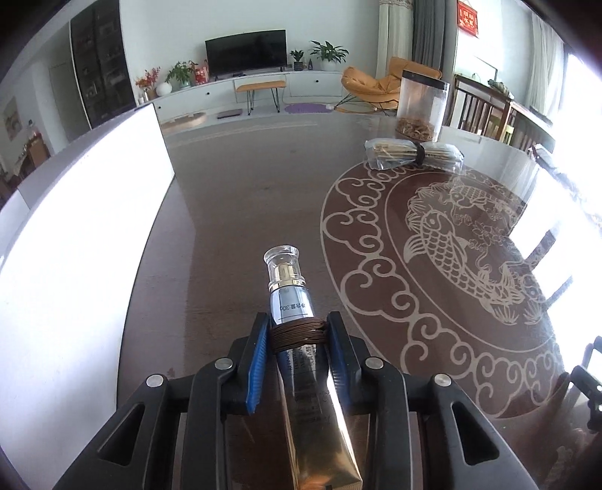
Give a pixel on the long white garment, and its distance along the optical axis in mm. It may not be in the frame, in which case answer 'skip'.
skip
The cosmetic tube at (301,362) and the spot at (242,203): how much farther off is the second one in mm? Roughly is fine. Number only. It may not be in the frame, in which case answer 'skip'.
111
